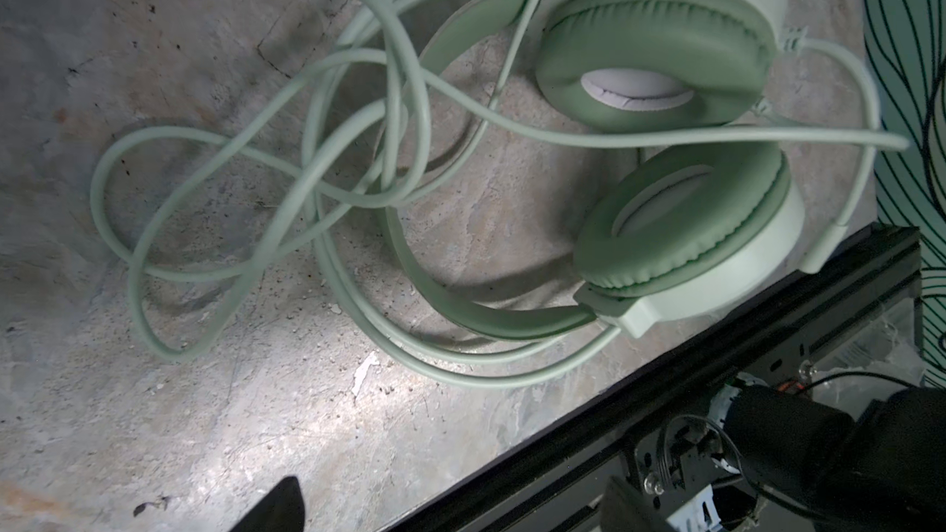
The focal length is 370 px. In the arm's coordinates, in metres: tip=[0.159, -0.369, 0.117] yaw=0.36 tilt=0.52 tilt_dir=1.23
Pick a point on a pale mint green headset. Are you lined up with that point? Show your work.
Pale mint green headset: at (653, 23)
Spot straight below the gripper: (375, 368)
Error right in the picture ≈ 0.094 m
Error up in the picture ≈ 0.138 m
Picture right, in the arm's axes = (cos(yaw), sin(yaw)) = (cos(0.36), sin(0.36)) = (0.936, 0.352)
Picture up, in the arm's axes = (-sin(yaw), cos(yaw)) = (-0.352, 0.936)
Move = error right × picture right + error up × picture up = 0.094 × (0.936, 0.352) + 0.138 × (-0.352, 0.936) = (0.039, 0.162) m
Target = tip + move = (0.159, -0.369) + (0.039, 0.162) = (0.198, -0.207) m
Length of the move = √(0.039² + 0.162²) = 0.167 m
Lined up (within 0.02 m)? 0.167 ≥ 0.02, so no
